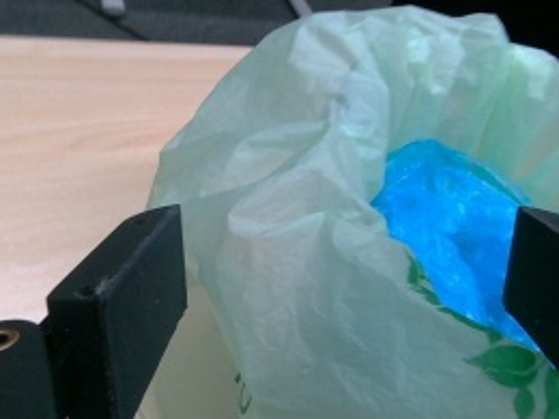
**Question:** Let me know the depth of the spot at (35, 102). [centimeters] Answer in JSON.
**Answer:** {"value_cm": 31.6}

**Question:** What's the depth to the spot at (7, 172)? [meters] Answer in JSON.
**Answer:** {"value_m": 0.277}

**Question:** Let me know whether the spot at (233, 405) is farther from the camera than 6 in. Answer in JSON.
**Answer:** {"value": true}

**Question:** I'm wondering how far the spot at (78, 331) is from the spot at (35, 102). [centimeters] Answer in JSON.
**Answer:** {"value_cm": 29.6}

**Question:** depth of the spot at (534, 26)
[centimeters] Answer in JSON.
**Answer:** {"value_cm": 134.0}

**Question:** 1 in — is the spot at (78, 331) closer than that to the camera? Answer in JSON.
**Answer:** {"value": false}

